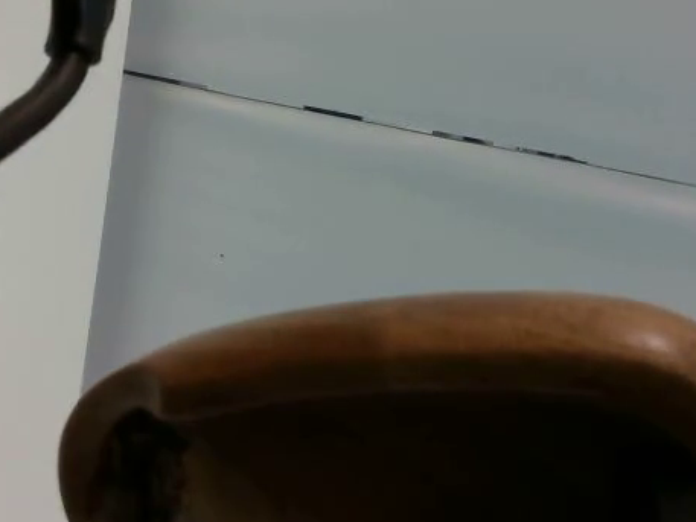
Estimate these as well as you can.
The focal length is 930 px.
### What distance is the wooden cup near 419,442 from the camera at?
0.119 m

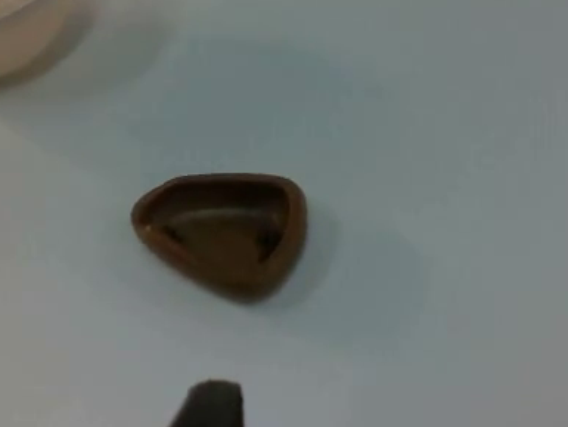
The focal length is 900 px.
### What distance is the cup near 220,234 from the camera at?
0.487 m

